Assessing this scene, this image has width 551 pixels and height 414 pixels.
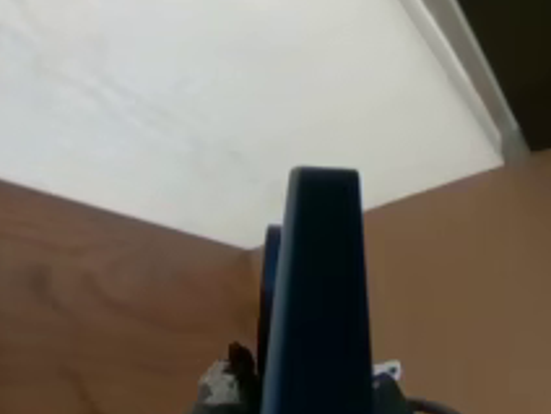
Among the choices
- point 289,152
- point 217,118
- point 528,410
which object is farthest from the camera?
point 528,410

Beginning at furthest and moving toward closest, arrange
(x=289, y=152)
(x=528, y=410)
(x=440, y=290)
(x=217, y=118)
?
(x=440, y=290), (x=528, y=410), (x=289, y=152), (x=217, y=118)

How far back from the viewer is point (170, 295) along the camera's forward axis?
0.920 metres

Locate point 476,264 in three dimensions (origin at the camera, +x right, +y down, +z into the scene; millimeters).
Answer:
(241, 67, 1012)

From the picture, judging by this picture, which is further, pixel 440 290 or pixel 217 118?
pixel 440 290

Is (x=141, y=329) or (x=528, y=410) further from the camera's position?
(x=528, y=410)

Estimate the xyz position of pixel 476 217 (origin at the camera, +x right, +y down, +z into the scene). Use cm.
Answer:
(24.4, 1.1, 102.0)

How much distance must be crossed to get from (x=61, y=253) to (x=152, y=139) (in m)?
0.145

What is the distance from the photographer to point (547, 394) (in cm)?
96.0

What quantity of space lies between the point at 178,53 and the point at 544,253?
0.591m

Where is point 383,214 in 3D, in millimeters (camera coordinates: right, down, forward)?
(137, 8, 1073)

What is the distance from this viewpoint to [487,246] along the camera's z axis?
3.314 ft

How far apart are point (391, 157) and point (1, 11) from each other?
20.27 inches

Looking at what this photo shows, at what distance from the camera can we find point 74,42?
0.510 metres

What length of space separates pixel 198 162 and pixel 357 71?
18.9 cm

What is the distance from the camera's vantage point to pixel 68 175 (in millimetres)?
731

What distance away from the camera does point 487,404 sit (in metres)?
0.985

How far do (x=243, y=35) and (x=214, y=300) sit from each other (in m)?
0.525

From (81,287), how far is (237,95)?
24.6 centimetres

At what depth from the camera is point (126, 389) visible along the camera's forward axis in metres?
0.787

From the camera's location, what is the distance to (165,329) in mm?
887

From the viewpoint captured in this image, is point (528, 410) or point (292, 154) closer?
point (292, 154)

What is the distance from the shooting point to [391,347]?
1.043m
